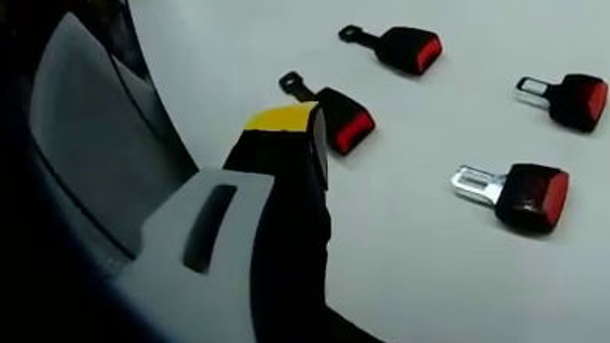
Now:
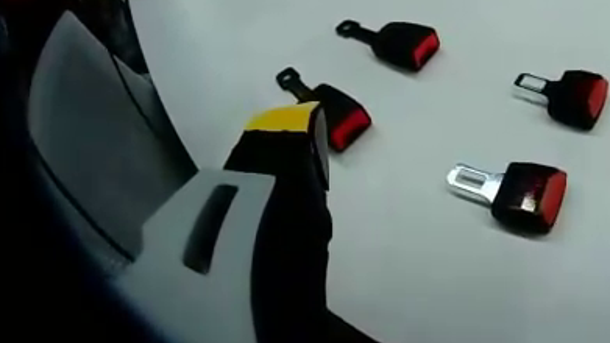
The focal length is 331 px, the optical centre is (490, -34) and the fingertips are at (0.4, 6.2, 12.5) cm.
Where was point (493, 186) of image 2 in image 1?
[496, 187]
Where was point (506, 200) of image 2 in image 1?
[509, 201]
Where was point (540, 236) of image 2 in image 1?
[543, 236]
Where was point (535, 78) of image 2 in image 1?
[537, 82]
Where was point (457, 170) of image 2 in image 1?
[461, 172]
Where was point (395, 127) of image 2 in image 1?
[398, 129]
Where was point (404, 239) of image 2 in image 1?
[409, 239]
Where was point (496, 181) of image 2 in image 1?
[499, 183]
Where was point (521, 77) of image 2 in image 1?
[523, 80]
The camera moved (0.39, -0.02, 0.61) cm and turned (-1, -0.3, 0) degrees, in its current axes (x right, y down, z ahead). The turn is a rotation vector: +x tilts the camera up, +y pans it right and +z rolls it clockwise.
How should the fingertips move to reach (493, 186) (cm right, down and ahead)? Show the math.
Same point in image 1: (496, 187)
Lens distortion: too large to triangulate
Depth by eye ≈ 21.5 cm
Right of the camera ≈ 0.2 cm
Down from the camera ≈ 17.1 cm
From the fingertips = (right, down, depth) - fingertips = (0.2, 17.1, 21.5) - (0.4, 6.2, 12.5) = (-0.2, 10.9, 9.0) cm
Would the fingertips close on that exact spot? no
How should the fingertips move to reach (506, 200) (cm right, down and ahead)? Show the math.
Same point in image 1: (509, 201)
Lens distortion: too large to triangulate
Depth by eye ≈ 19.0 cm
Right of the camera ≈ 1.1 cm
Down from the camera ≈ 16.6 cm
From the fingertips = (right, down, depth) - fingertips = (1.1, 16.6, 19.0) - (0.4, 6.2, 12.5) = (0.7, 10.4, 6.5) cm
Would the fingertips close on that exact spot? no
